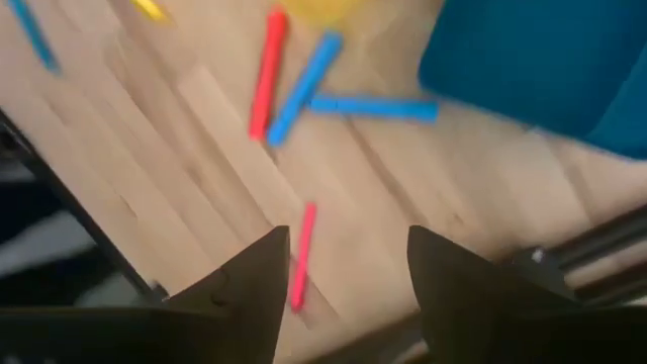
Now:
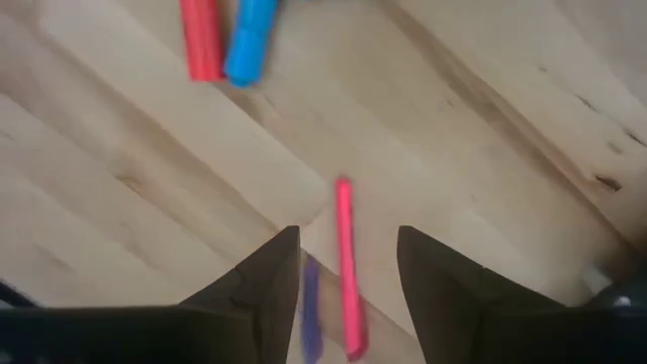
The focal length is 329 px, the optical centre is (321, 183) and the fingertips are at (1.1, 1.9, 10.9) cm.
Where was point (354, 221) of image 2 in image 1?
[313, 228]
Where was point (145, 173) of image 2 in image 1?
[202, 171]
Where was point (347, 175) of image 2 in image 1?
[314, 201]
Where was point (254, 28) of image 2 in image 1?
[285, 121]
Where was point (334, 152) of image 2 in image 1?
[310, 188]
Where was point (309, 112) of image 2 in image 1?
[303, 166]
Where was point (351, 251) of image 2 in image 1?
[307, 246]
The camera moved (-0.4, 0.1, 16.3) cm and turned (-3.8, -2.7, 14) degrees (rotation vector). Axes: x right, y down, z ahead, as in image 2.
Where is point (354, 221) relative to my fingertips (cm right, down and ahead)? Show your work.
In image 1: (313, 228)
Lens distortion: small, but the parallax is too slight for a reliable depth
Estimated depth ≈ 20.6 cm
Right of the camera = (x − centre x) × depth / focal length = (354 − 321) × 20.6 / 329 = 2.1 cm
Down from the camera = (y − centre y) × depth / focal length = (221 − 183) × 20.6 / 329 = 2.4 cm
From the fingertips = (right, down, depth) − fingertips = (2.1, 2.4, 20.6) − (1.1, 1.9, 10.9) = (1.0, 0.5, 9.7) cm
Between the fingers? no
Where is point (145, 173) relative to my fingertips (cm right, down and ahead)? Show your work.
In image 1: (202, 171)
Lens distortion: small
Corrected for the turn = (202, 171) rotated by (3.8, 2.7, -14) degrees = (217, 177)
Shift in x = 217 − 145 = 72 px
Pixels from centre = 217 − 321 = -104 px
Depth = (focal length × move right − pixels from centre × move ahead) / shift = (329 × (-0.4) − (-104) × 16.3) / 72 = (-131.6 − (-1695.2)) / 72 = 1563.6 / 72 = 21.7 cm
Right of the camera = (x − centre x) × depth / focal length = (145 − 321) × 21.7 / 329 = -11.6 cm
Down from the camera = (y − centre y) × depth / focal length = (173 − 183) × 21.7 / 329 = -0.7 cm
From the fingertips = (right, down, depth) − fingertips = (-11.6, -0.7, 21.7) − (1.1, 1.9, 10.9) = (-12.7, -2.6, 10.8) cm
Between the fingers? no
